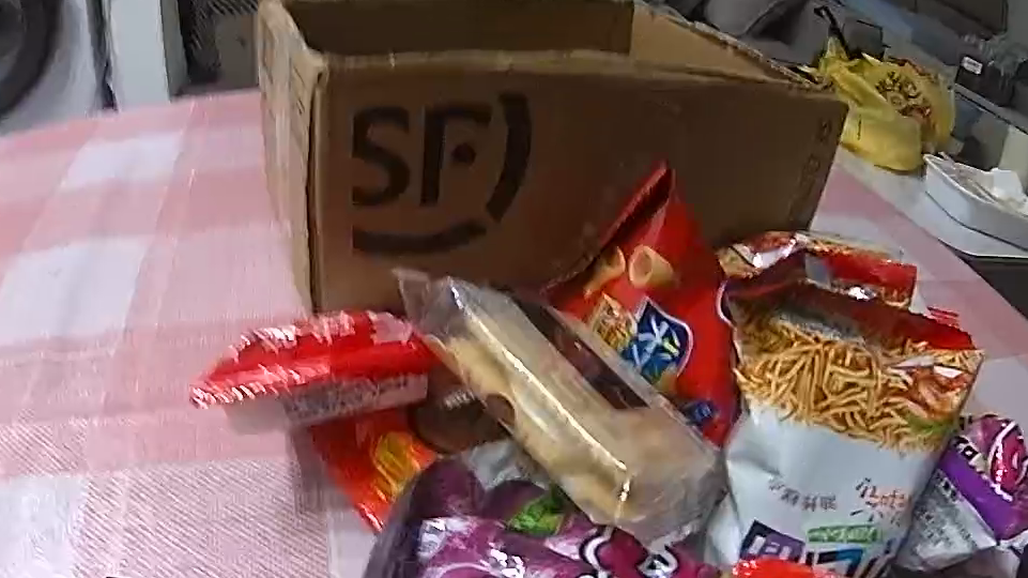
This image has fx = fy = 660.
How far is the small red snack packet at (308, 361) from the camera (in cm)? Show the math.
Real size: about 3.1 cm
Opposite edges: (300, 321), (321, 422)
Size in pixels = sqrt((321 - 300)^2 + (422 - 321)^2) = 103 px
Depth = focal length * real size / size in pixels = 660 * 3.1 / 103 = 19.9 cm
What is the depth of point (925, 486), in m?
0.14
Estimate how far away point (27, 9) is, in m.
1.32
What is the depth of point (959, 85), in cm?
120.2
